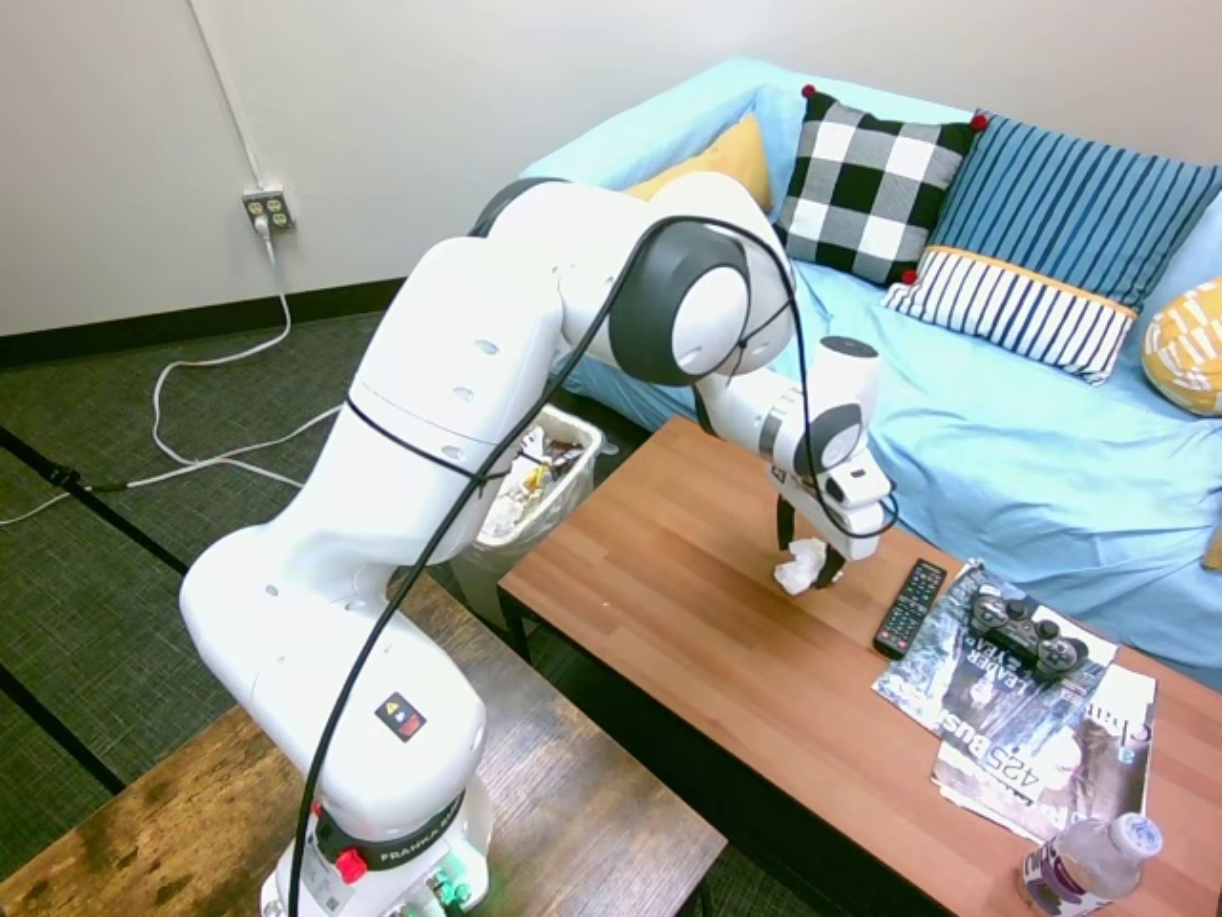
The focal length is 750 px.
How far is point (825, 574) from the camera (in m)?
0.988
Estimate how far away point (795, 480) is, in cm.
99.7
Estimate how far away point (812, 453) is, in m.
0.802
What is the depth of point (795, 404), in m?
0.810
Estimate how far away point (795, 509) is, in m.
1.041
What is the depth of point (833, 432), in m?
0.797
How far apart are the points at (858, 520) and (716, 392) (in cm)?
23.2
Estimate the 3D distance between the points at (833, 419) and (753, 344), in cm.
22.0
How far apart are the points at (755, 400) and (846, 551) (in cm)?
23.5
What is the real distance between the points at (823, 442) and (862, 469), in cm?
13.2
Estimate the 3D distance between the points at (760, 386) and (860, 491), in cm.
17.6
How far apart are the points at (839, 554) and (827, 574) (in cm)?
3.8
